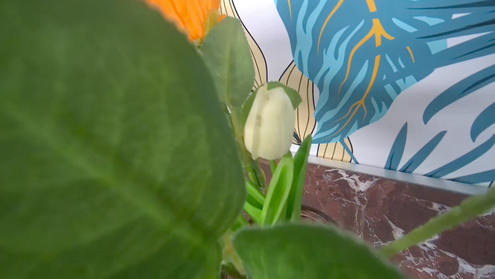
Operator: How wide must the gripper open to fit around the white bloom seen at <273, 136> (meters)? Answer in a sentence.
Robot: Side to side, the width of the white bloom seen at <273, 136> is about 0.03 m.
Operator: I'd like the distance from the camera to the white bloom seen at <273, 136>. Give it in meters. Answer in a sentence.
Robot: Looking through the camera, the white bloom seen at <273, 136> is about 0.13 m away.
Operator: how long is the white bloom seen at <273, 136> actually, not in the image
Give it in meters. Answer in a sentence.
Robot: The physical length of the white bloom seen at <273, 136> comes to roughly 0.04 m.
